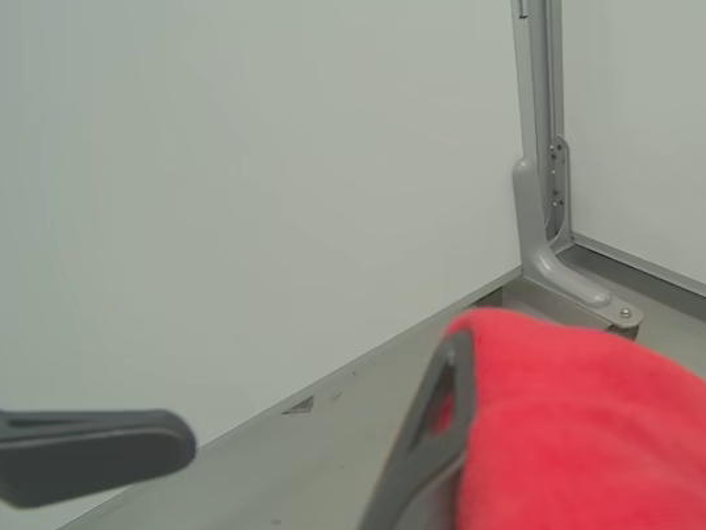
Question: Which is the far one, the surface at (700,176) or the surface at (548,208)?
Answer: Given the surface at (700,176) and the surface at (548,208), the farther one from the lens is the surface at (548,208).

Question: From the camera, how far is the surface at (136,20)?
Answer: From the viewpoint of this photo, the surface at (136,20) is 23.9 inches away.

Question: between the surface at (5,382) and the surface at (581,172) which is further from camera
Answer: Depth comparison of the surface at (5,382) and the surface at (581,172): the farther is the surface at (581,172).

